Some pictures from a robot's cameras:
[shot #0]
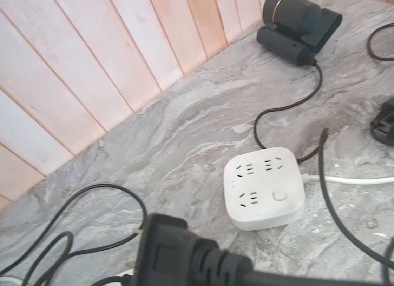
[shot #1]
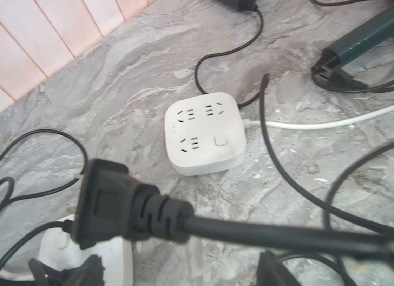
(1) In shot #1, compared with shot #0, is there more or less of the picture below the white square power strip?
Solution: more
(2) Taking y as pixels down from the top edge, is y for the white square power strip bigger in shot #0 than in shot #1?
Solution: yes
